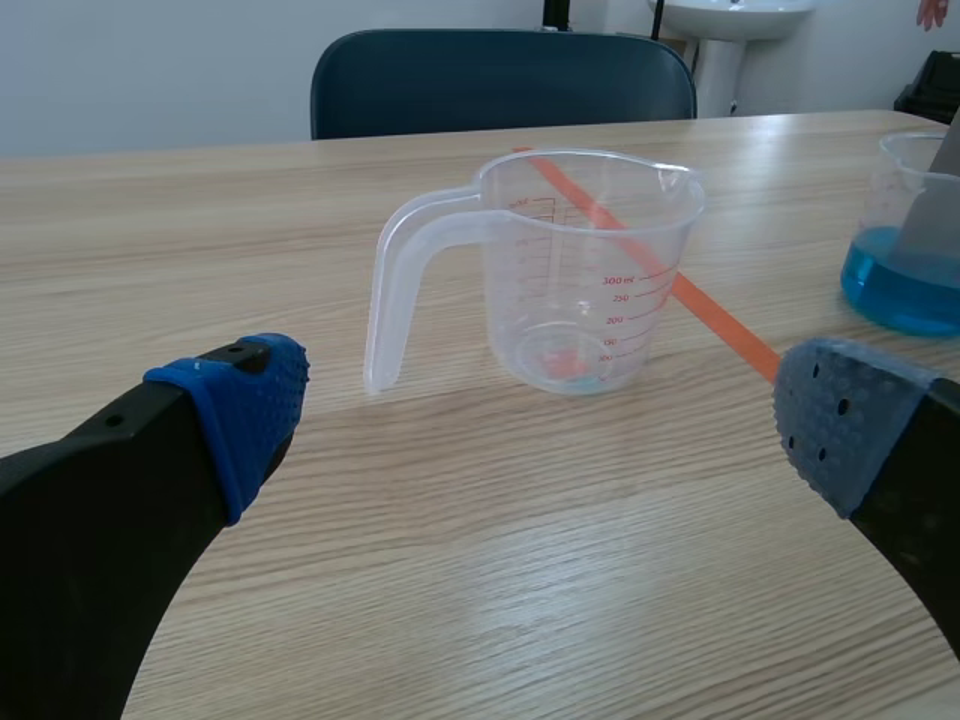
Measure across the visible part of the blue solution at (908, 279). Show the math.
Actual size ≈ 4.1 cm
Edges: (892, 327), (917, 253)
Size in pixels = sqrt((917 - 892)^2 + (327 - 253)^2) = 78 px
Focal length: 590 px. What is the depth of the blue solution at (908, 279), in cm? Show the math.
Distance = focal length * actual size / size in pixels = 590 * 4.1 / 78 = 31.0 cm
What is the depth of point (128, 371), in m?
0.27
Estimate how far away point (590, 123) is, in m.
0.66
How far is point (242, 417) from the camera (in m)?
0.09
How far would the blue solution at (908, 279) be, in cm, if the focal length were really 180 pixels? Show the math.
Distance = focal length * actual size / size in pixels = 180 * 4.1 / 78 = 9.5 cm
